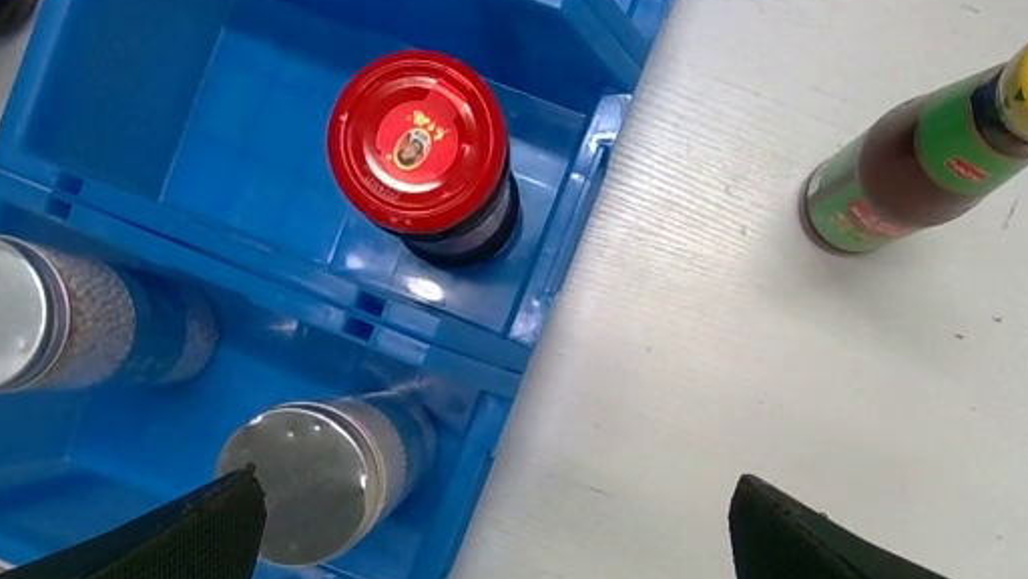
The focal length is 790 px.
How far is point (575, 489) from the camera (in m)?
0.425
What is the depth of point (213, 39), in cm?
41.6
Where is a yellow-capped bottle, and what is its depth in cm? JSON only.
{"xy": [952, 145], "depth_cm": 27.2}
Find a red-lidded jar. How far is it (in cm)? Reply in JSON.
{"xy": [416, 125], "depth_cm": 28.5}
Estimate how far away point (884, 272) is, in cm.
41.5
